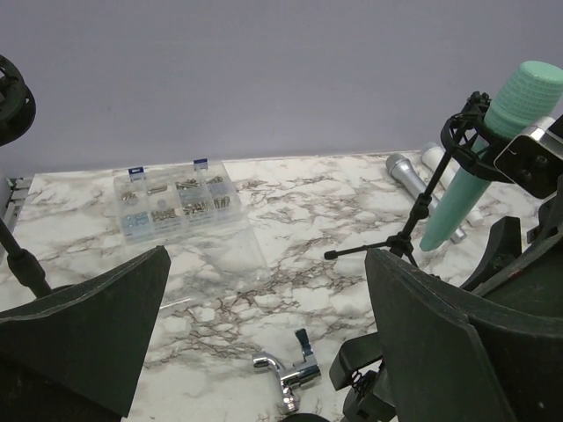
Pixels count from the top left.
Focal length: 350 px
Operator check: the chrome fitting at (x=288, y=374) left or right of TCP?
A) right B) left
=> A
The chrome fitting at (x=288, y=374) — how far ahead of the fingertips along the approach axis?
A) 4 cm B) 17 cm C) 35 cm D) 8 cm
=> A
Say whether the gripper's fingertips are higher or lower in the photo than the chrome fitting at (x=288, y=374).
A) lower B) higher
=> B
